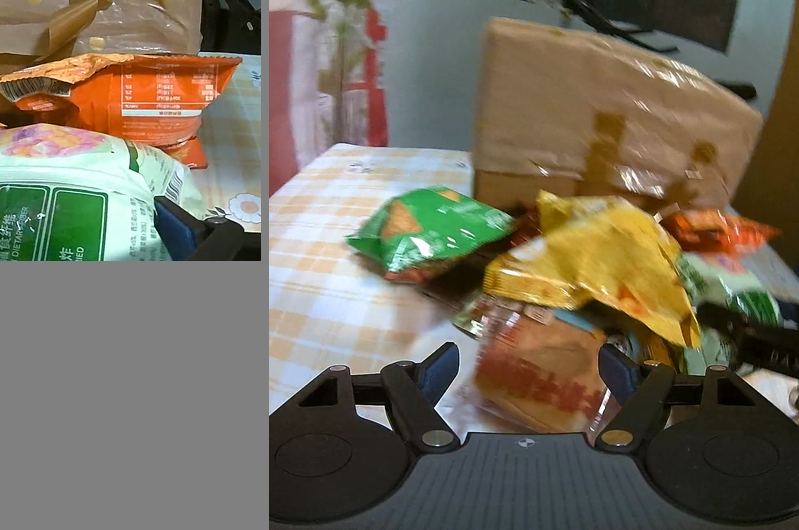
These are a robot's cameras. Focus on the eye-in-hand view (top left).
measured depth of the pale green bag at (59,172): 12.0 cm
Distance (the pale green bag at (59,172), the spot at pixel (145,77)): 8.0 cm
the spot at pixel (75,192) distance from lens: 11.5 cm
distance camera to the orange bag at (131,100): 18.3 cm
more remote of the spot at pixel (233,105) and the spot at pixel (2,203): the spot at pixel (233,105)
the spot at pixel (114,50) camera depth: 23.3 cm
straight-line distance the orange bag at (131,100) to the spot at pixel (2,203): 9.4 cm
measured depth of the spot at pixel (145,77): 18.2 cm
